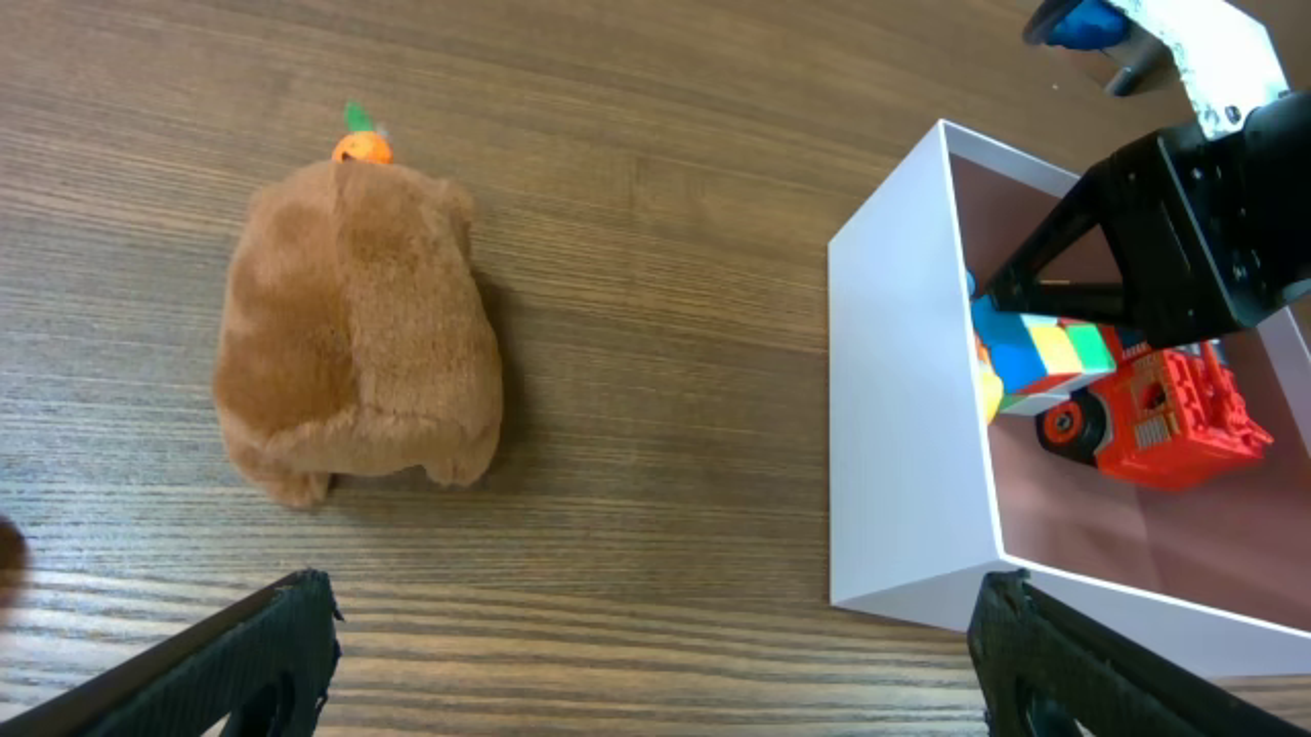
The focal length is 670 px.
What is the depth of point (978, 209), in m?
0.319
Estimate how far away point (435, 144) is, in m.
0.303
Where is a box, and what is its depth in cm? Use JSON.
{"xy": [957, 504], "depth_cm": 20.9}
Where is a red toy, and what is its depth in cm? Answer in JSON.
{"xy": [1158, 426], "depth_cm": 29.2}
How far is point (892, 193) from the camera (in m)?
0.302
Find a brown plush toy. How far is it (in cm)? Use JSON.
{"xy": [357, 375], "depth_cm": 17.1}
